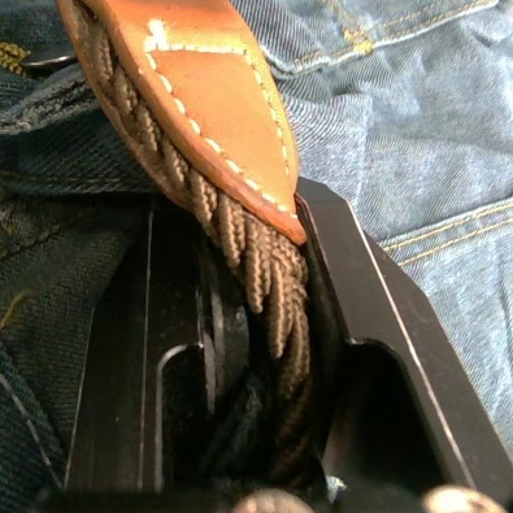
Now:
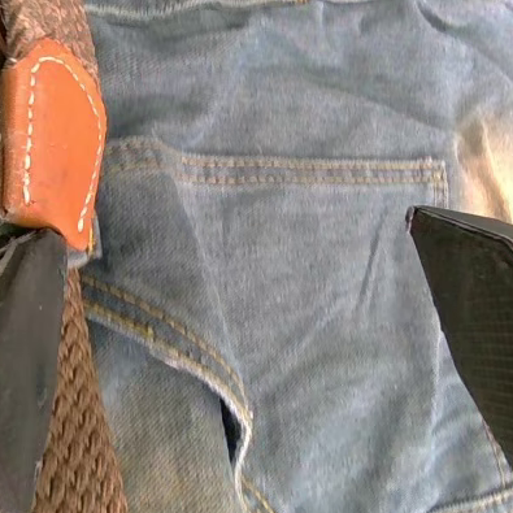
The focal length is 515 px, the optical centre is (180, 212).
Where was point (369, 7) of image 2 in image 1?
[424, 41]
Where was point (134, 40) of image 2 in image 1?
hidden
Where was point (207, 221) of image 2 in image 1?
hidden
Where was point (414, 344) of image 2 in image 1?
out of view
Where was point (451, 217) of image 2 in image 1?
on the gripper
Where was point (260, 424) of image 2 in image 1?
out of view
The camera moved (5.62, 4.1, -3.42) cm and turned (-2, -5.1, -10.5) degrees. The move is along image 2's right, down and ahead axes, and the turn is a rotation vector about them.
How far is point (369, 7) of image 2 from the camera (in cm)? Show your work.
In image 1: (424, 41)
Lens distortion: small
Corrected for the turn = (424, 41) rotated by (2, 5.1, 10.5) degrees = (517, 66)
Shift in x = 517 - 369 = 148 px
Pixels from centre = 517 - 180 = 337 px
Depth = (focal length * move right - pixels from centre * move ahead) / shift = (515 * 5.62 - 337 * (-3.42)) / 148 = (2894.3 - (-1152.54)) / 148 = 4046.84 / 148 = 27.3 cm
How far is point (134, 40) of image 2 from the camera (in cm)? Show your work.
In image 1: hidden, so can't triangulate
Estimated depth ≈ 19.1 cm
